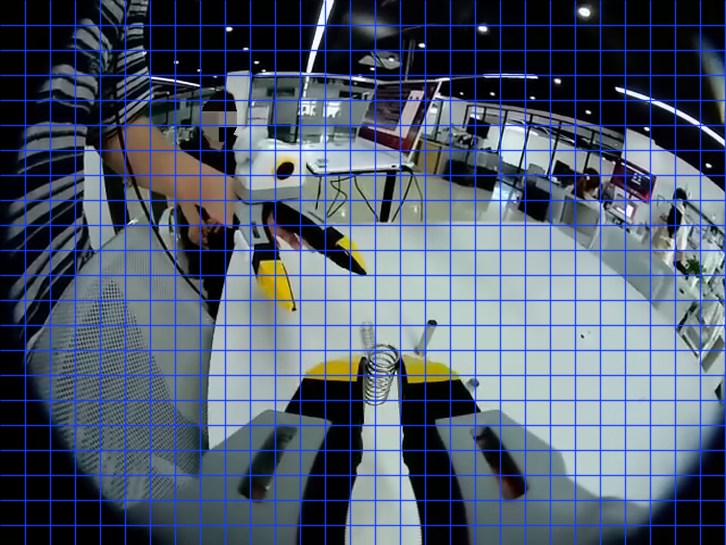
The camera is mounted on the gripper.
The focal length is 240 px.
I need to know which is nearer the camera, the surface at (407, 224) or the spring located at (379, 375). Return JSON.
{"answer": "spring located at (379, 375)"}
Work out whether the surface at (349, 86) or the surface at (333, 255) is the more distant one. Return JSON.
{"answer": "surface at (349, 86)"}
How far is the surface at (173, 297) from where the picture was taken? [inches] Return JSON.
{"answer_in": 8.6}
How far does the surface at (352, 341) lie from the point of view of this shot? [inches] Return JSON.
{"answer_in": 12.1}
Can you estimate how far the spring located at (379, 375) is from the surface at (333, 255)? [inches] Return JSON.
{"answer_in": 7.0}
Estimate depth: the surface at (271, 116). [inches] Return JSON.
{"answer_in": 171.9}
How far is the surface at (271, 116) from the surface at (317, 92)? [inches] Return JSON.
{"answer_in": 45.6}
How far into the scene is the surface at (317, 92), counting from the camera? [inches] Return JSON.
{"answer_in": 172.1}
